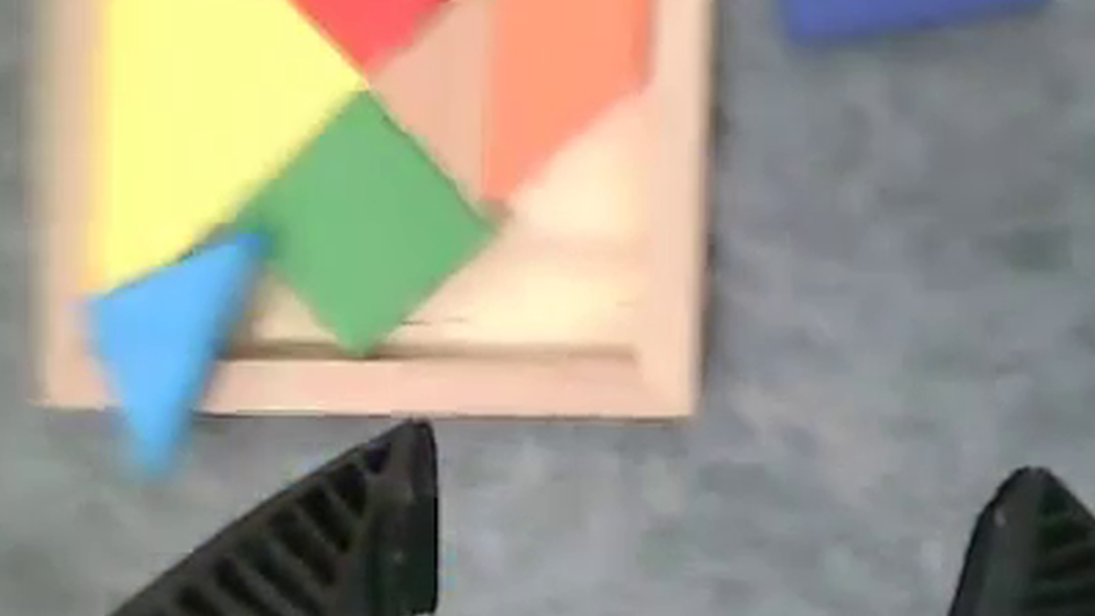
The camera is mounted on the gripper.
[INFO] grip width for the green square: 3.7 centimetres
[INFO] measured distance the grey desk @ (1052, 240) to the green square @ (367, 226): 13.0 centimetres
